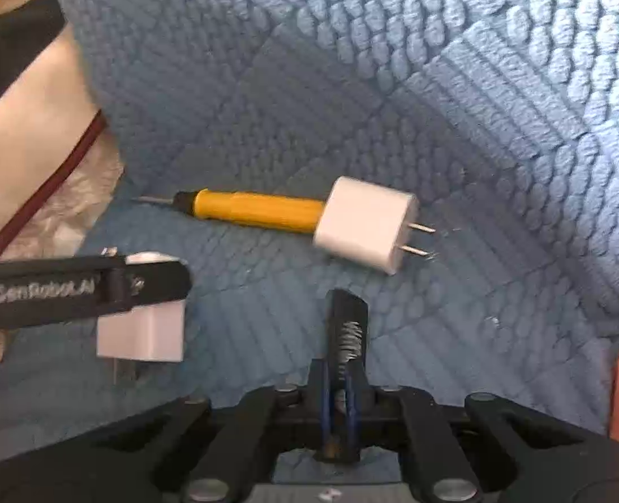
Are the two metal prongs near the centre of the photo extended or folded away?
Extended

The spot at pixel <151, 102> from the spot at pixel <460, 33>, distance, in centimeters? Tell me briefly.
About 21.8 centimetres apart.

Nearer to camera: the yellow screwdriver at pixel <252, 210>, or the blue cushion at pixel <494, 89>? Answer in a sentence.
Pretty sure it's the blue cushion.

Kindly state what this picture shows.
The picture shows a black gripper over a blue quilted surface on which a yellow screwdriver, two white plug adapters and a slender black object are lying.

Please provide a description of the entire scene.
A blue quilted fabric surface holds a yellow-handled screwdriver, two white plug adapters and a slender black object. Black gripper parts extend across the bottom of the view, and a black arm bearing white lettering enters from the left, partly covering one of the adapters. A cream and dark material with a dark red edge is visible at the upper left.

Now find how far the spot at pixel <394, 98> is from the yellow screwdriver at pixel <252, 210>. (in centimeters) Answer in a sentence.
They're about 12.0 centimetres apart.

